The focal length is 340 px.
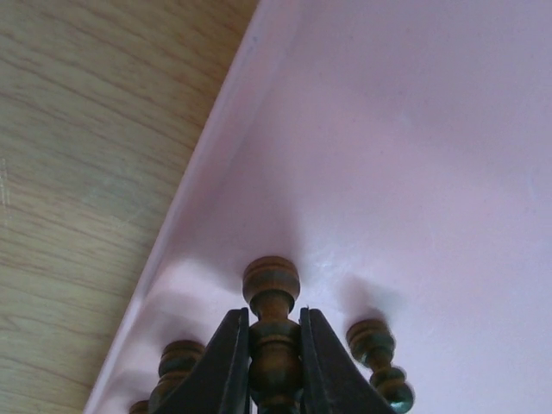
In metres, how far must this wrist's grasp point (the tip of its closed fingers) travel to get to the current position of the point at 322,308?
0.023

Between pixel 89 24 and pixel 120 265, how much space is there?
0.208 ft

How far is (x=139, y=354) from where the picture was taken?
0.375ft

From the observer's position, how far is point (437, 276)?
110 mm

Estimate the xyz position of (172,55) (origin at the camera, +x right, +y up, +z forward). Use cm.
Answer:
(-2.3, 3.5, 7.6)

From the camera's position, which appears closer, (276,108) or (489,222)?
(276,108)

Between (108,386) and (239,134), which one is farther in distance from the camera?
(108,386)

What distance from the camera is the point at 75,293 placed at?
0.340 ft

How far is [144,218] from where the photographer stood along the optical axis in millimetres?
94

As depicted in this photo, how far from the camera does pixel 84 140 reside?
8.3cm

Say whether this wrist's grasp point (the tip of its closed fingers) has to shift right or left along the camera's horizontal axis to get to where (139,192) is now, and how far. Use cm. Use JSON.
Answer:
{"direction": "left", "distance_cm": 3.6}

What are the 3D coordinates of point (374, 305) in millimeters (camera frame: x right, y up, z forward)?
(34, -33, 113)

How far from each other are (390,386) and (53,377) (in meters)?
0.115

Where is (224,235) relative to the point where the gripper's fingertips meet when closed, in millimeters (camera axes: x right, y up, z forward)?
(-14, 27, 0)

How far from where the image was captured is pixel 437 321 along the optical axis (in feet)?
0.391

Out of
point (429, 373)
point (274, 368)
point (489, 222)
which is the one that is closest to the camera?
point (274, 368)

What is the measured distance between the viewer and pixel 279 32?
73 mm

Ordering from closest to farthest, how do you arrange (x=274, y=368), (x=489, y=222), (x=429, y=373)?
1. (x=274, y=368)
2. (x=489, y=222)
3. (x=429, y=373)

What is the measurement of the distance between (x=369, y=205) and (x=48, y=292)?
100 millimetres

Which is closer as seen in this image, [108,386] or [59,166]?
[59,166]

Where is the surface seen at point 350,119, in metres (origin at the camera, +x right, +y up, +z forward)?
(0.019, 0.022, 0.083)

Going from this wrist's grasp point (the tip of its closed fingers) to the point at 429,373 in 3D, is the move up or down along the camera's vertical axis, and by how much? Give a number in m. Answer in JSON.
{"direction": "down", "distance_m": 0.031}

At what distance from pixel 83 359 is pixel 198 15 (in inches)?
4.54

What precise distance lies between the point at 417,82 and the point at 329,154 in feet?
0.088

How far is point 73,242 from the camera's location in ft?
0.313

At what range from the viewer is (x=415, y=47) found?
7.7cm

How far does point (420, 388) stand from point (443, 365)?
15mm
